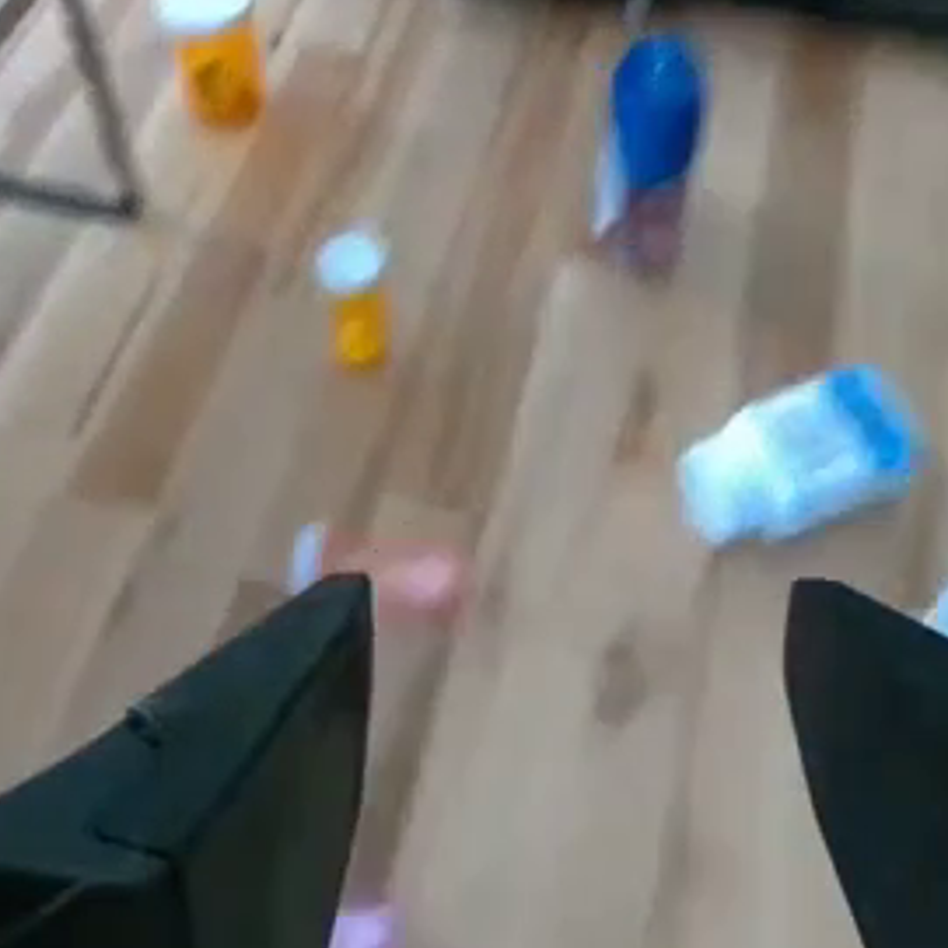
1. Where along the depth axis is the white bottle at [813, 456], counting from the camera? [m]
0.440 m
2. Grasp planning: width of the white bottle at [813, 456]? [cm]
5.2 cm
